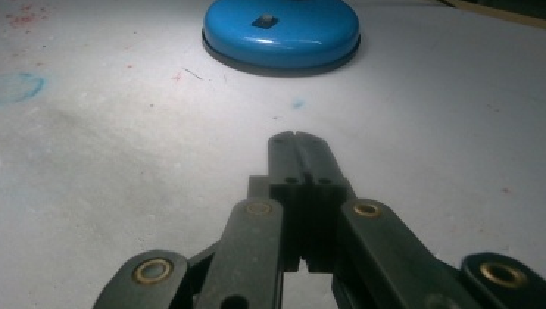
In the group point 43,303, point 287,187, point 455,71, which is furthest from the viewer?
point 455,71

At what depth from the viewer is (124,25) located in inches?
12.02

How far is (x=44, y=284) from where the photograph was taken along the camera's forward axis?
0.421ft

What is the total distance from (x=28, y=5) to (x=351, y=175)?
1.253 ft

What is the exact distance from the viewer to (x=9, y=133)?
0.631 ft

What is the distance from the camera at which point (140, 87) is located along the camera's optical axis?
23.1 cm

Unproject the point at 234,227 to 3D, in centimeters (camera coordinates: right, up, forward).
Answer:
(-0.8, -1.5, 6.7)

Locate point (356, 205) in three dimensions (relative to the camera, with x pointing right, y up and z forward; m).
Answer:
(0.019, -0.012, 0.075)

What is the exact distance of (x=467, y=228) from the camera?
0.505ft

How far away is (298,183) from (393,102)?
17.2cm

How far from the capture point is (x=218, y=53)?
26.8cm

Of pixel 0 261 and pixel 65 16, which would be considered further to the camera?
pixel 65 16

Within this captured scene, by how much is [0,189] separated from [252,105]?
0.487 ft

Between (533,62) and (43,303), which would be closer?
(43,303)

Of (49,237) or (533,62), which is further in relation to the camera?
(533,62)

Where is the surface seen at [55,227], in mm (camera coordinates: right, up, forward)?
(-102, -34, 147)

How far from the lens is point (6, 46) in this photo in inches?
10.58

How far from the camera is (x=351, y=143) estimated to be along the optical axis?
19.5 cm

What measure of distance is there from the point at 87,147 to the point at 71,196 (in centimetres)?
3.6

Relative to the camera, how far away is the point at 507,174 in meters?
0.181

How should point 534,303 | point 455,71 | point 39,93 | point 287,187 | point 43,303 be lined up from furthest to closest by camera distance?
point 455,71 > point 39,93 > point 43,303 > point 287,187 > point 534,303

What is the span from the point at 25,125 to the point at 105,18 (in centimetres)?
16.9
